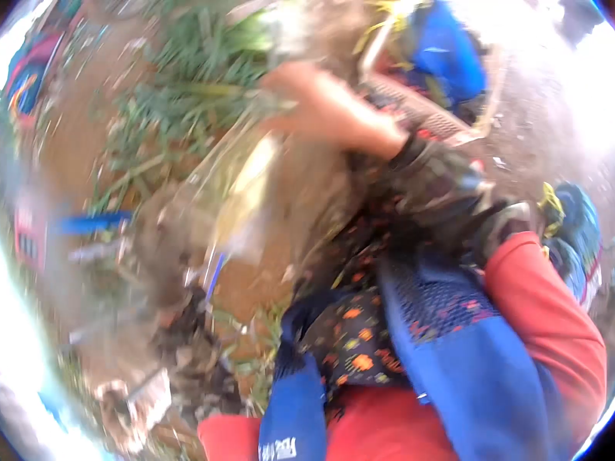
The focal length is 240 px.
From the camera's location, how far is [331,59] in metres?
0.674

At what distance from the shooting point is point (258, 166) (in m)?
0.334

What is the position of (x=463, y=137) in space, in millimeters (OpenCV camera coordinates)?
(464, -269, 548)

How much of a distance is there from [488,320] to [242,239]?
1.276 ft

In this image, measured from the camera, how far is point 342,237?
389 mm

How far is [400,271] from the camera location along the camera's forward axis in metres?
0.263

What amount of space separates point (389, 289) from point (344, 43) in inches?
27.93

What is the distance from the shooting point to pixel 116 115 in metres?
0.845

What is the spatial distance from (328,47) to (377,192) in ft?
1.781

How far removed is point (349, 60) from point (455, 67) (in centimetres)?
36.8

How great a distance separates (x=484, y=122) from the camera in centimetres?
49.1

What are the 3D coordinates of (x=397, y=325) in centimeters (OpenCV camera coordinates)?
(8.1, 8.6, 19.0)

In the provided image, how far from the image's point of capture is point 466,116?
51.6 cm

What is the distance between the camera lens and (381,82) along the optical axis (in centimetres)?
55.3

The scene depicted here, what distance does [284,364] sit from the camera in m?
0.238

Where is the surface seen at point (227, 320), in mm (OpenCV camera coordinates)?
(-333, 381, 907)
